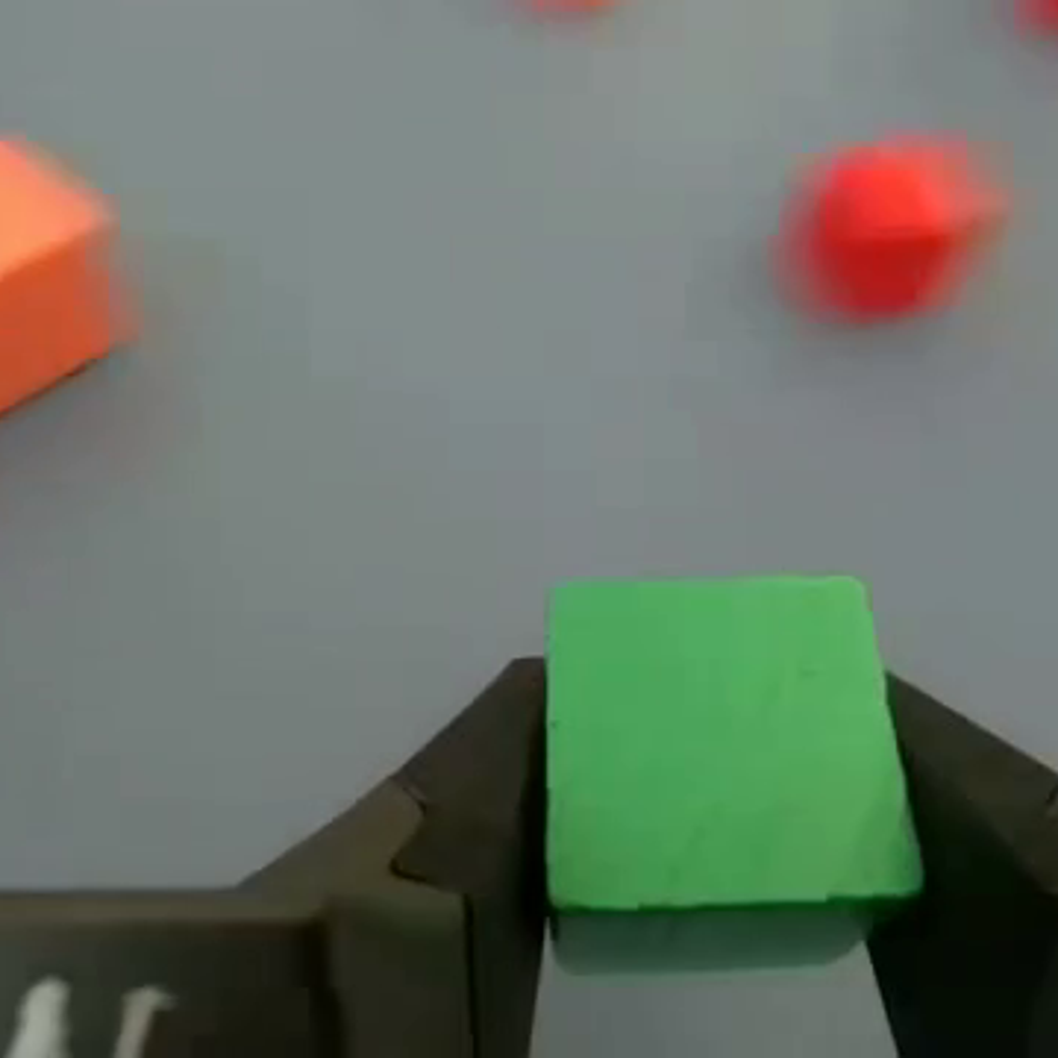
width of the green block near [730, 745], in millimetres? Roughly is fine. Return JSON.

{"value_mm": 31}

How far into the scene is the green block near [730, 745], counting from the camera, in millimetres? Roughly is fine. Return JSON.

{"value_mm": 83}

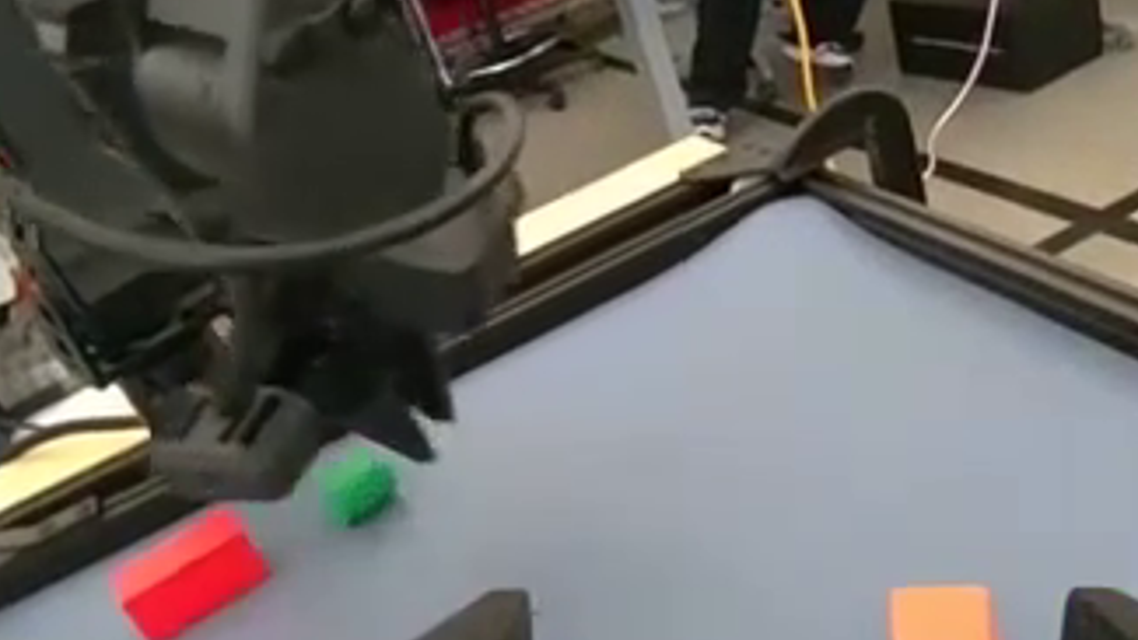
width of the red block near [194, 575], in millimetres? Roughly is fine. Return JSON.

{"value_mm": 40}

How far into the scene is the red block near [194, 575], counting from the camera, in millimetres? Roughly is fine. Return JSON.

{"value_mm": 493}

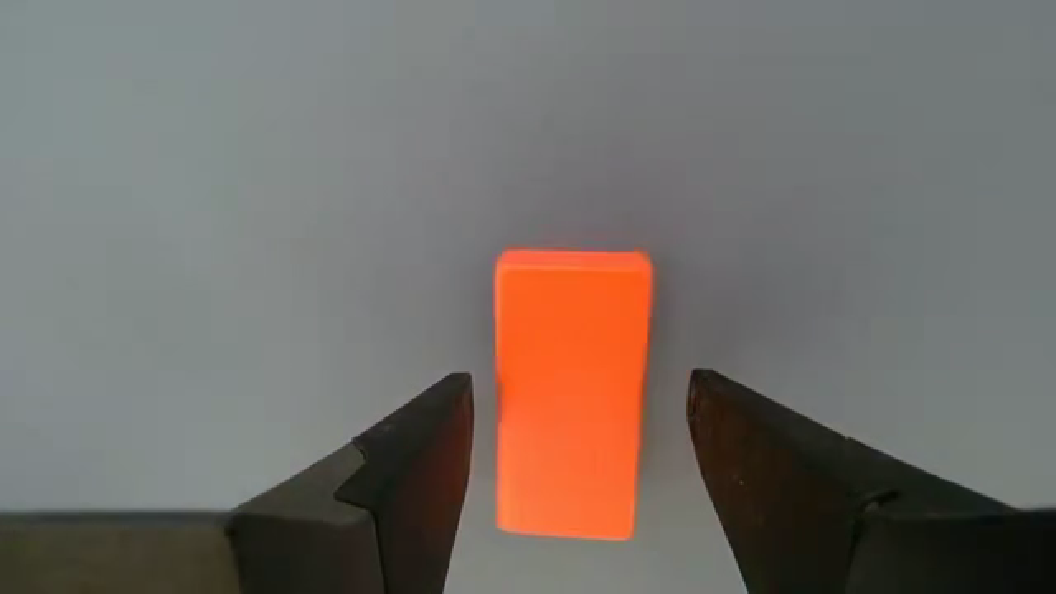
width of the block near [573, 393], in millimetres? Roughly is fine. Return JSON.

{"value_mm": 30}

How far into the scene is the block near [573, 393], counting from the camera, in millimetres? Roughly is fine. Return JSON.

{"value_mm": 112}

